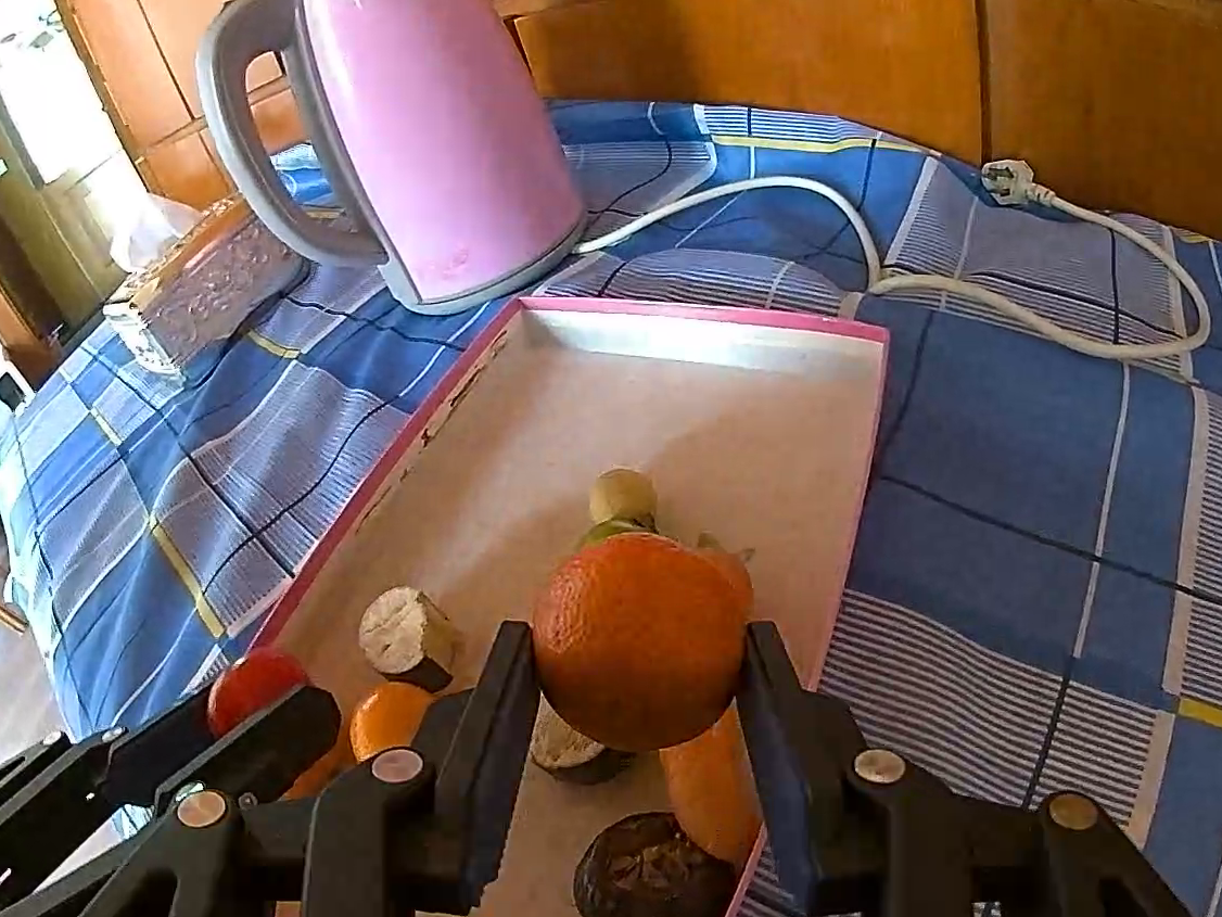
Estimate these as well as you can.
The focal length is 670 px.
**Question:** What does the orange seen at <640, 625> measure across (centimeters)? Digits only.
**Answer:** 3.7

**Question:** the red tomato seen at <267, 675> vs the pink kettle seen at <423, 116>, which is further away
**Answer:** pink kettle

**Question:** Can you tell me which is farther away, the orange seen at <640, 625> or the tray seen at <749, 415>?
**Answer:** tray

**Question:** Please estimate how far the orange seen at <640, 625> lies from the tray seen at <749, 415>. Use centimeters. Digits only.
**Answer:** 18.9

**Question:** Distance of the red tomato seen at <267, 675> relative to the pink kettle seen at <423, 116> (centimeters)? Digits only.
**Answer:** 30.0

